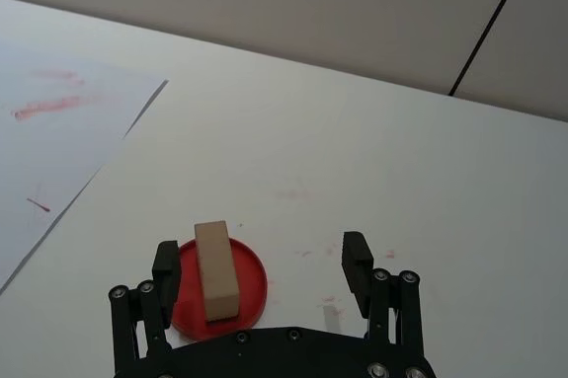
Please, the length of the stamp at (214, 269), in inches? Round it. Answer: 2 in, roughly.
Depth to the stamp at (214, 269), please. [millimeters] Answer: About 201 mm from the camera.
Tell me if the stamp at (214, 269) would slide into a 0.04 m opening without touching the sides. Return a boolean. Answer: True
